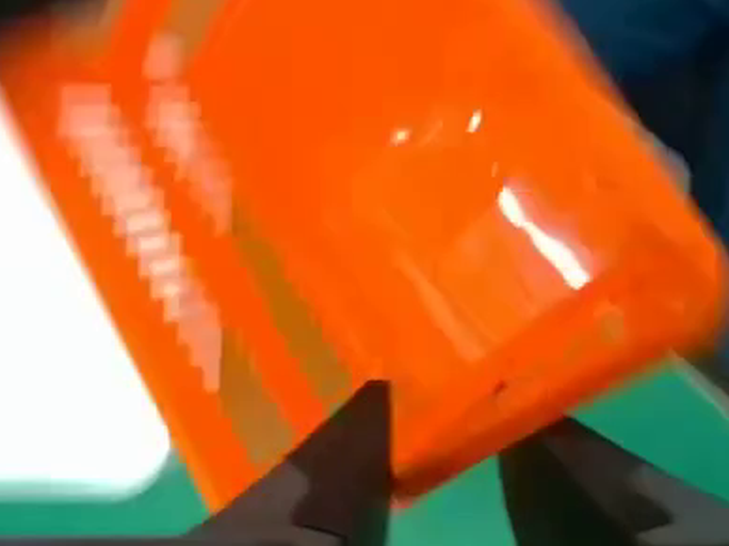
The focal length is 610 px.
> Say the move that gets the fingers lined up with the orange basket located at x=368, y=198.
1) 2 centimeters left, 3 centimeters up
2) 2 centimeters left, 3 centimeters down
1) 2 centimeters left, 3 centimeters up
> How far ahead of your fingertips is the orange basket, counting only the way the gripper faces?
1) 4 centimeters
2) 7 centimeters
2) 7 centimeters
